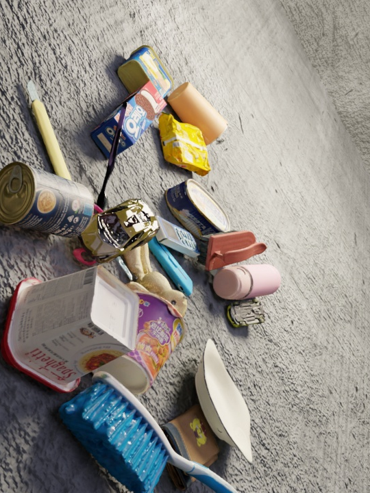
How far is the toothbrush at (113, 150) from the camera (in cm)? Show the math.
Opposite edges: (124, 102), (99, 207)
Physical span across the line of sight ~ 16.6 cm
Span in pixels = sqrt((124 - 99)**2 + (207 - 102)**2) = 108 px
Focal length ~ 630 px
Depth = focal length * physical span / span in pixels = 630 * 16.6 / 108 = 96.8 cm
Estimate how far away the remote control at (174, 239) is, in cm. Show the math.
Opposite edges: (156, 216), (196, 257)
Physical span across the line of sight ~ 9.8 cm
Span in pixels = sqrt((196 - 156)**2 + (257 - 216)**2) = 57 px
Depth = focal length * physical span / span in pixels = 630 * 9.8 / 57 = 108.3 cm
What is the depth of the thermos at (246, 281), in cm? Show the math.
Opposite edges: (212, 284), (281, 280)
Physical span across the line of sight ~ 13.4 cm
Span in pixels = sqrt((281 - 212)**2 + (284 - 280)**2) = 69 px
Depth = focal length * physical span / span in pixels = 630 * 13.4 / 69 = 122.3 cm
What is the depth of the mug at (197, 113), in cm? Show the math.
Opposite edges: (173, 89), (219, 137)
Physical span across the line of sight ~ 13.8 cm
Span in pixels = sqrt((219 - 173)**2 + (137 - 89)**2) = 66 px
Depth = focal length * physical span / span in pixels = 630 * 13.8 / 66 = 131.7 cm
